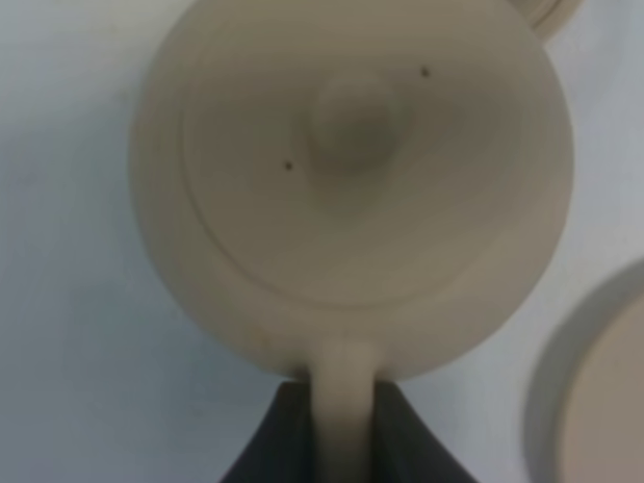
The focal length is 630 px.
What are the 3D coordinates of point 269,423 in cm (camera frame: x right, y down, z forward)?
(-0.8, 2.9, 10.2)

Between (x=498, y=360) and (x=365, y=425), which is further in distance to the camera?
(x=498, y=360)

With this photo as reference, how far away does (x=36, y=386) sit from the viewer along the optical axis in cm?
21.9

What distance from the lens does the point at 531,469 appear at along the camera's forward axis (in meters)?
0.208

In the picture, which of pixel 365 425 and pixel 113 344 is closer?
pixel 365 425

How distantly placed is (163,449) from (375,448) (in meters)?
0.134

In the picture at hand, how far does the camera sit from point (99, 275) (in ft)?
0.694

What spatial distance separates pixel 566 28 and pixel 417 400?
0.128 m

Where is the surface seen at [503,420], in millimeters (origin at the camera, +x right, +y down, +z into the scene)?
(60, 59, 209)

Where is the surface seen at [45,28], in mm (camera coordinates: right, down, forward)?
(-90, -69, 207)

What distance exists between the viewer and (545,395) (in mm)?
209

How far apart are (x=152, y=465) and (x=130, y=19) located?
0.485 feet

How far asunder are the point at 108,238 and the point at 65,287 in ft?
0.075

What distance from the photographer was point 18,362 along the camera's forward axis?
219 mm

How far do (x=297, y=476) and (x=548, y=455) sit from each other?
14.8 cm

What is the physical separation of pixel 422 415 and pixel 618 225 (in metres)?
0.088

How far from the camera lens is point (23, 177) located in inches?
8.34

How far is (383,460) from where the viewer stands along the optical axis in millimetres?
97

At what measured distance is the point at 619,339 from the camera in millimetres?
205

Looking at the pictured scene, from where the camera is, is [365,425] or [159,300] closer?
[365,425]

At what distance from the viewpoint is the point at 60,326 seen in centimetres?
21.5
